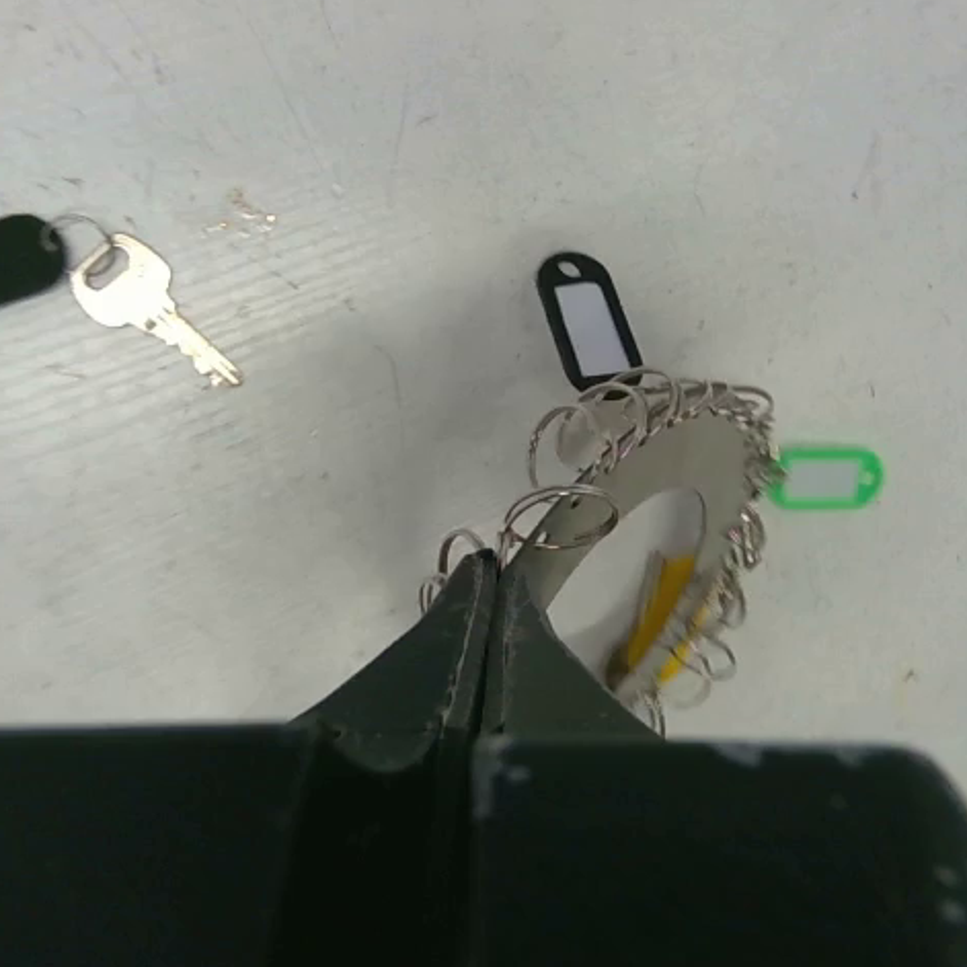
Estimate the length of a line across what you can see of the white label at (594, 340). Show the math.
Real span ≈ 3.0 cm
Edge pixels: (573, 284), (607, 372)
Span in the image = √((607 - 573)² + (372 - 284)²) = 94 px
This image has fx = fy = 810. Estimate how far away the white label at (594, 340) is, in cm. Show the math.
Distance = focal length · real span / span in the image = 810 · 3.0 / 94 = 25.9 cm
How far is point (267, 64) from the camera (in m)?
0.228
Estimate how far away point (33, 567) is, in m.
0.238
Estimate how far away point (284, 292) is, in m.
0.239
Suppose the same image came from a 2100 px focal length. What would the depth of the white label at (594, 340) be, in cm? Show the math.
Distance = focal length · real span / span in the image = 2100 · 3.0 / 94 = 67.0 cm
